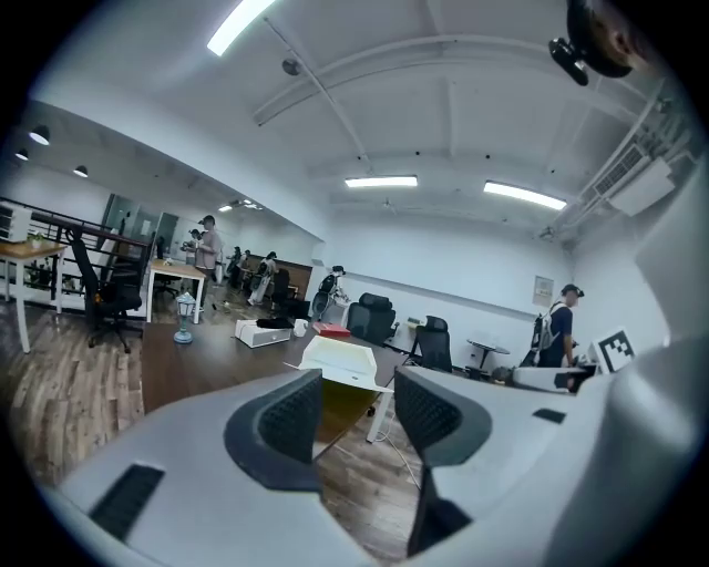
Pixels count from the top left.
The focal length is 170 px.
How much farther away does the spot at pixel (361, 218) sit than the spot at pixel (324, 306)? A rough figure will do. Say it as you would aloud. three feet
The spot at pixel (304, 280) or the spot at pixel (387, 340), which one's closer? the spot at pixel (387, 340)
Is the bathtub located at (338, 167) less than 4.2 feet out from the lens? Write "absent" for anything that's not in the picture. absent
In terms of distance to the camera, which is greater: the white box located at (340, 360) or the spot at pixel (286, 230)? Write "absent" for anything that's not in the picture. the spot at pixel (286, 230)
